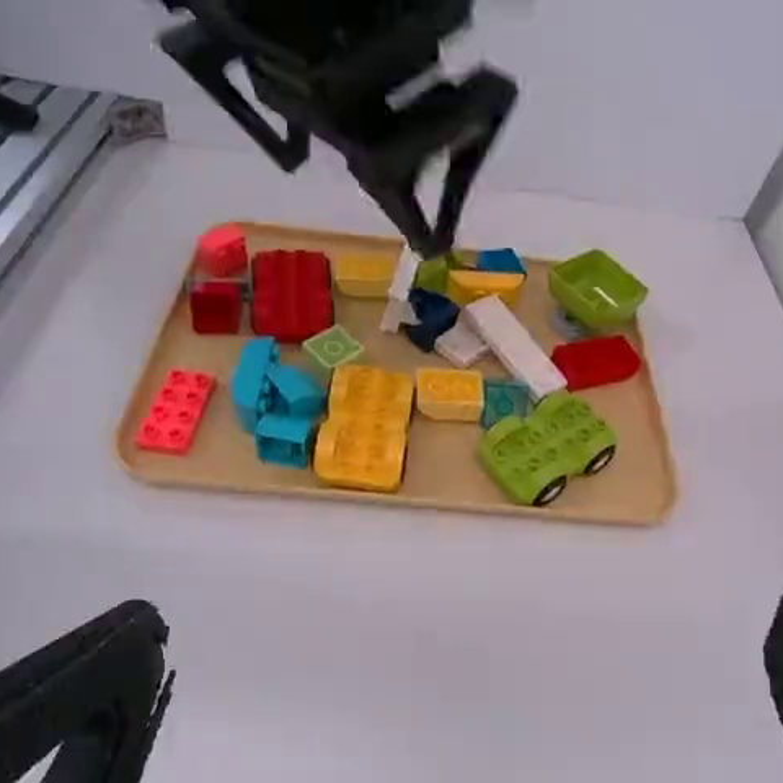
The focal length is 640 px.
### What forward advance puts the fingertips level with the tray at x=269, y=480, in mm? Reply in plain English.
Moving straight along its axis, the tool tip reaches the level of the tray at x=269, y=480 after 280 mm.

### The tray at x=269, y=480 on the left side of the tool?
Yes

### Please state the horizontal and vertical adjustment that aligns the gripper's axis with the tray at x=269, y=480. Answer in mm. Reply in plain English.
Aligning the claw with the tray at x=269, y=480 in gripper coordinates takes 129 mm left and 156 mm down.

